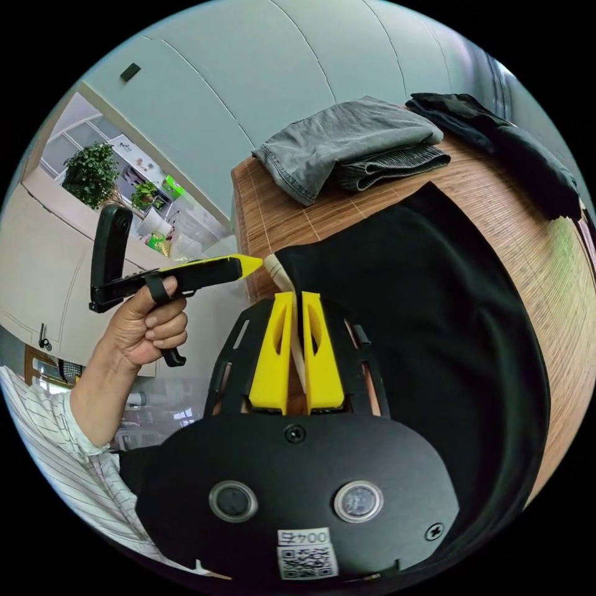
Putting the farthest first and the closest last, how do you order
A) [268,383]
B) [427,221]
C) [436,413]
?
[427,221] → [436,413] → [268,383]

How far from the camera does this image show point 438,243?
0.566 feet

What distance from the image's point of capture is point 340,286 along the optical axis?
0.203 metres

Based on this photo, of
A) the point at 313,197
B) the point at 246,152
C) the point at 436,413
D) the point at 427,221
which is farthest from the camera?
the point at 246,152

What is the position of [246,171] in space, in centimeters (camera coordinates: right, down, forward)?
(-15.3, -38.3, 40.9)

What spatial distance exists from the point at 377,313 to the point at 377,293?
0.024 meters

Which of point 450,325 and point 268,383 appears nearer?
point 268,383

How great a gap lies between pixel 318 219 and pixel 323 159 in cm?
10.5

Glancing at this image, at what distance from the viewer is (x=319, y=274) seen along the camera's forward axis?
0.215 meters

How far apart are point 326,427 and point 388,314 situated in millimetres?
161

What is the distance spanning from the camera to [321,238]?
253 millimetres

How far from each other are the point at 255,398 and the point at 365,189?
335 mm

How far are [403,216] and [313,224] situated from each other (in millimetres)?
142

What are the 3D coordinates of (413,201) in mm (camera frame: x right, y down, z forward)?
(178, -154, 204)

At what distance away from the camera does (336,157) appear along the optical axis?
0.214 meters

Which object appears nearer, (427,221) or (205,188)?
(427,221)

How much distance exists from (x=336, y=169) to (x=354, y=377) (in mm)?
308

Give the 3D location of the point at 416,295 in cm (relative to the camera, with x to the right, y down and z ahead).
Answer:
(13.4, -0.7, 17.0)

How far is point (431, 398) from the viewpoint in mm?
130

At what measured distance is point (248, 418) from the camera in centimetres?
4.8

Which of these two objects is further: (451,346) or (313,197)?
(313,197)

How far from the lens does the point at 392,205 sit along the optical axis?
0.220m

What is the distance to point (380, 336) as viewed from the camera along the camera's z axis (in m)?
0.172
